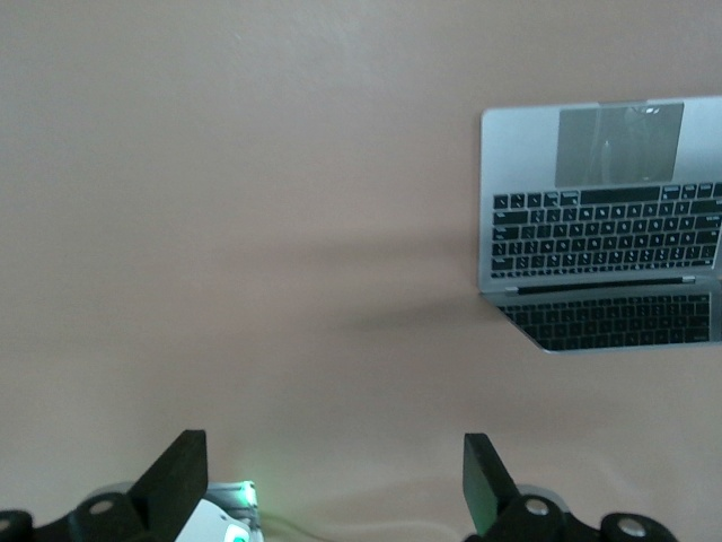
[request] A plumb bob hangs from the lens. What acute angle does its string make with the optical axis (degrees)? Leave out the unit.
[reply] 17
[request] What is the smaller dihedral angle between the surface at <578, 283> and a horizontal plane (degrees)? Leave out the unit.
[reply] 0
